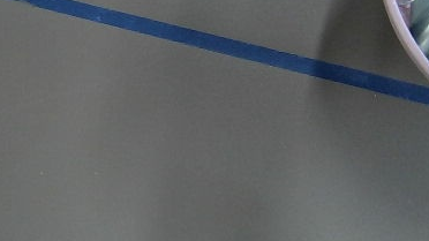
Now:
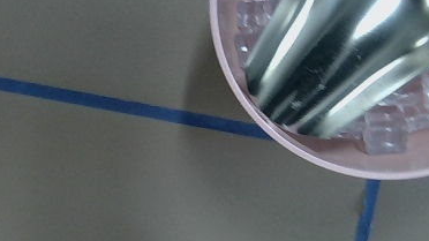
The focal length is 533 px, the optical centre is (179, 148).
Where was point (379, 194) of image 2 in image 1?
out of view
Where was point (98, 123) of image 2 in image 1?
[214, 70]
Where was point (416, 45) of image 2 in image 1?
out of view
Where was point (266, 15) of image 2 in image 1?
out of view
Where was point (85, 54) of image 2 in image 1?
out of view
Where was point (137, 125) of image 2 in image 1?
[260, 74]
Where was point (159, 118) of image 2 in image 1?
[287, 67]
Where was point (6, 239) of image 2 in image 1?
[102, 191]
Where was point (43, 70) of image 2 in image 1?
[156, 4]
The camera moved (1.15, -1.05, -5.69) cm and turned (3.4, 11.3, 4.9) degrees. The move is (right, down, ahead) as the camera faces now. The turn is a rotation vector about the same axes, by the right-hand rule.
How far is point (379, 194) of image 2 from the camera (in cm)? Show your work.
Match in image 1: out of view, so can't triangulate
Depth by eye ≈ 39.3 cm
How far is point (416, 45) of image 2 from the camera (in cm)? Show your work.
Match in image 1: out of view, so can't triangulate
Depth by eye ≈ 30.6 cm
